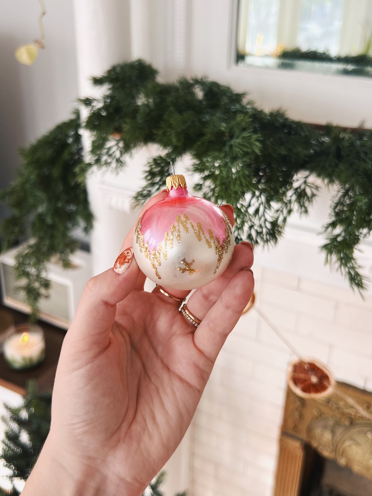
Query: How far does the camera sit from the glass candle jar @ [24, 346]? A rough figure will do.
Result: Approx. 109 centimetres
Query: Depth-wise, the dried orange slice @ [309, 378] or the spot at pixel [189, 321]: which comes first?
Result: The spot at pixel [189, 321]
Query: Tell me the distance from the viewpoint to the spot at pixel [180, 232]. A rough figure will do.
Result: Approx. 50 centimetres
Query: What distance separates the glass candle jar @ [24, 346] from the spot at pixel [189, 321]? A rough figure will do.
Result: Approx. 51 centimetres
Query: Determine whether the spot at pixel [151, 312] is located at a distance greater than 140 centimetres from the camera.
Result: No
